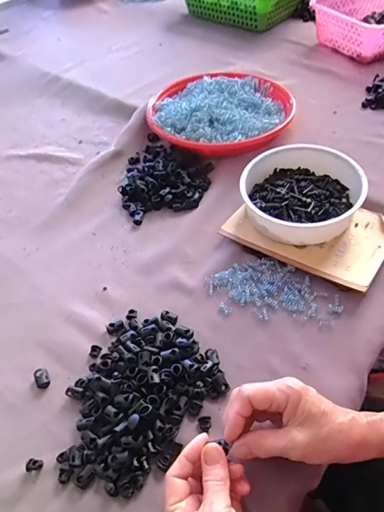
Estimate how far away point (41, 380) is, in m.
0.393
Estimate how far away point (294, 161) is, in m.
0.492
